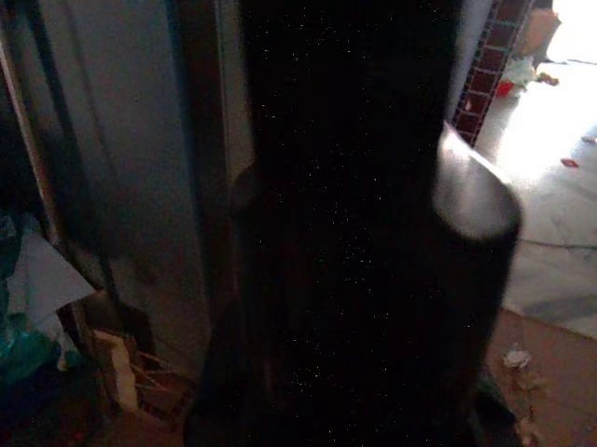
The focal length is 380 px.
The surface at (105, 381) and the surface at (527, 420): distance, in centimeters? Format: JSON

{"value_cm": 92.8}

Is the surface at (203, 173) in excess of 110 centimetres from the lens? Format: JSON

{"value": false}

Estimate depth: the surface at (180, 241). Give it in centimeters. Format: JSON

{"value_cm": 57.1}

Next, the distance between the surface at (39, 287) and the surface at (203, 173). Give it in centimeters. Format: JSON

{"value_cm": 28.0}

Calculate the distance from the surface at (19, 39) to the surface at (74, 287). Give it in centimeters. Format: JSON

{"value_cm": 32.1}

